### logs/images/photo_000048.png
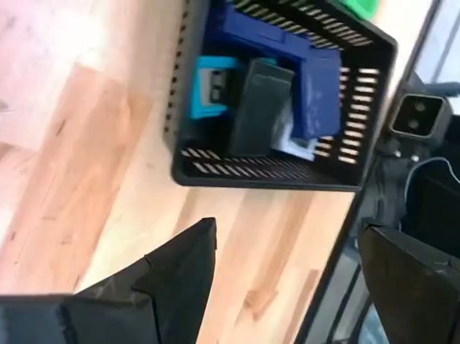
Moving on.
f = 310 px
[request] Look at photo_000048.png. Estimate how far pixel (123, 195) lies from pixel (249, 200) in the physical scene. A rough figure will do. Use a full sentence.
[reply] The direct distance between pixel (249, 200) and pixel (123, 195) works out to 9 cm.
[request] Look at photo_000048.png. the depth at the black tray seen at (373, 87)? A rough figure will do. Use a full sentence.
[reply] The estimated depth of the black tray seen at (373, 87) from the camera is 22 cm.
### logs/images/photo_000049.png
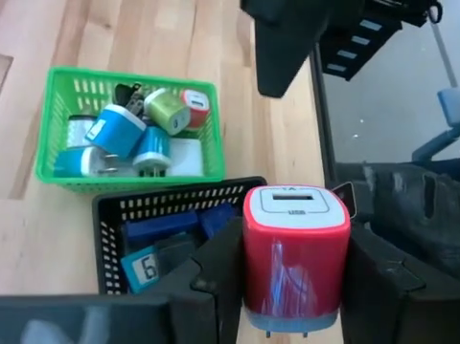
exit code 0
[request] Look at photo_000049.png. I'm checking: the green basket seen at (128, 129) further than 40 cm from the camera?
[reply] no
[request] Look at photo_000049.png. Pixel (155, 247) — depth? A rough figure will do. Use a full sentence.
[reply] The depth of pixel (155, 247) is 29 cm.
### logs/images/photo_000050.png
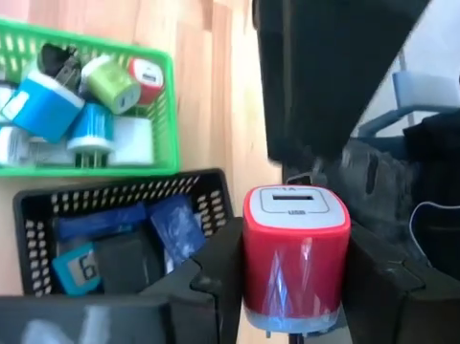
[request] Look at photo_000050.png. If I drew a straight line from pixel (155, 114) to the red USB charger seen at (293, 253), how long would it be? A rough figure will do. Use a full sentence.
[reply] The segment joining pixel (155, 114) and the red USB charger seen at (293, 253) has a length of 25 cm.
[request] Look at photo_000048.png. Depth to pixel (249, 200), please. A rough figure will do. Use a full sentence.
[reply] Judging by eye, pixel (249, 200) is 24 cm from the camera.
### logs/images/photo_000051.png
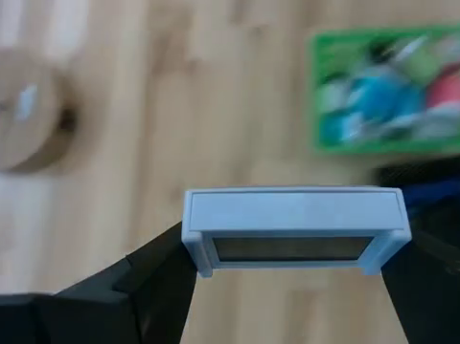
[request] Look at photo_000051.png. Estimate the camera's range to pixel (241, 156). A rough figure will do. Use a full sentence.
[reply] The z-distance from the camera to pixel (241, 156) is 33 cm.
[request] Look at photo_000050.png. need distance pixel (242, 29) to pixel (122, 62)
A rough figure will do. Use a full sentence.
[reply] As the crow flies, pixel (242, 29) to pixel (122, 62) is 20 cm.
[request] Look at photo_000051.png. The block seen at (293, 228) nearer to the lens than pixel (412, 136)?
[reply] yes
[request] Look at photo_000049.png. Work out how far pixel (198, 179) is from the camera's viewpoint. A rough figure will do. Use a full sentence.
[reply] The image puts pixel (198, 179) at a depth of 28 cm.
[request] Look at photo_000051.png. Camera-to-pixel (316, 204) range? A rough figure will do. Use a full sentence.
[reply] From the lens, pixel (316, 204) is about 8 cm away.
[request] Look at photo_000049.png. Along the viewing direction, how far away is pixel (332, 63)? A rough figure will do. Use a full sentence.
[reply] Along the camera's viewing axis, pixel (332, 63) is 71 cm out.
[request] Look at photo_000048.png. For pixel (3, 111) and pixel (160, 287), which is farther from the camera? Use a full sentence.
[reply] Between pixel (3, 111) and pixel (160, 287), the greater distance from the camera belongs to pixel (3, 111).
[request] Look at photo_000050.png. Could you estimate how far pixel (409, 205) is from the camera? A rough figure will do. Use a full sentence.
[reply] The distance between the lens and pixel (409, 205) is 79 cm.
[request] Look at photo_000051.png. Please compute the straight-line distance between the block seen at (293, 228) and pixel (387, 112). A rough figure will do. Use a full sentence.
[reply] The block seen at (293, 228) and pixel (387, 112) are 22 cm apart.
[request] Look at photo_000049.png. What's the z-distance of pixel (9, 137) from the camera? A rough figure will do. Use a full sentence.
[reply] The depth of pixel (9, 137) is 31 cm.
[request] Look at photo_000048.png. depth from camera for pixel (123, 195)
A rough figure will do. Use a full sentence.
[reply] Pixel (123, 195) is at a depth of 19 cm.
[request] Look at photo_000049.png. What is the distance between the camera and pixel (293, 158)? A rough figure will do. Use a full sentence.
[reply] Pixel (293, 158) is at a depth of 39 cm.
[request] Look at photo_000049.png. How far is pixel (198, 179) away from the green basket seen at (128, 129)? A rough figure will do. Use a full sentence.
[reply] As the crow flies, pixel (198, 179) to the green basket seen at (128, 129) is 7 cm.
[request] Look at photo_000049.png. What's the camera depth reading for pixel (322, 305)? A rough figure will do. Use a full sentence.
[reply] Judging by eye, pixel (322, 305) is 8 cm from the camera.
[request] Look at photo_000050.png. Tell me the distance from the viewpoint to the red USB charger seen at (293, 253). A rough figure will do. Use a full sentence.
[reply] The red USB charger seen at (293, 253) appears at a camera distance of 8 cm.
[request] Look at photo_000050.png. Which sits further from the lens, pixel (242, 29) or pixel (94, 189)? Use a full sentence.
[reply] In terms of distance to the camera, between pixel (94, 189) and pixel (242, 29) the larger belongs to pixel (242, 29).
